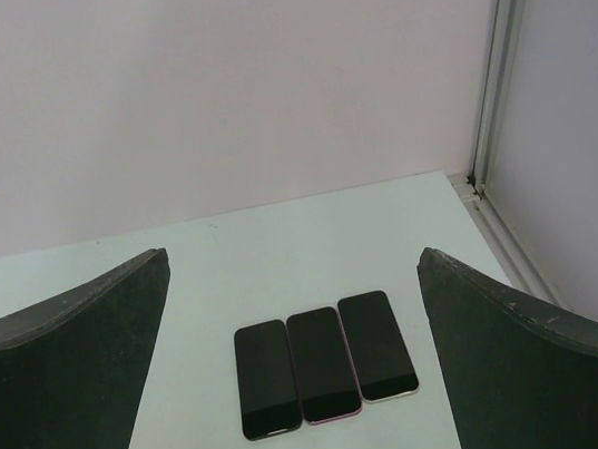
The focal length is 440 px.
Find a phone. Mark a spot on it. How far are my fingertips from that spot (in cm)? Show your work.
Where the fingertips would meet: at (292, 260), depth ≈ 14.9 cm
Phone: at (329, 393), depth ≈ 51.1 cm
Forward = object depth - fingertip depth = 51.1 - 14.9 = 36.2 cm
Right of the fingertips ≈ 4.1 cm
Down from the fingertips ≈ 19.9 cm
Total distance = sqrt(forward^2 + right^2 + down^2) = sqrt(36.2^2 + 4.1^2 + 19.9^2) = 41.5 cm
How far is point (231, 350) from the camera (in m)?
0.581
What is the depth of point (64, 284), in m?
0.718
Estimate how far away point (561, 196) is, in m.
0.561
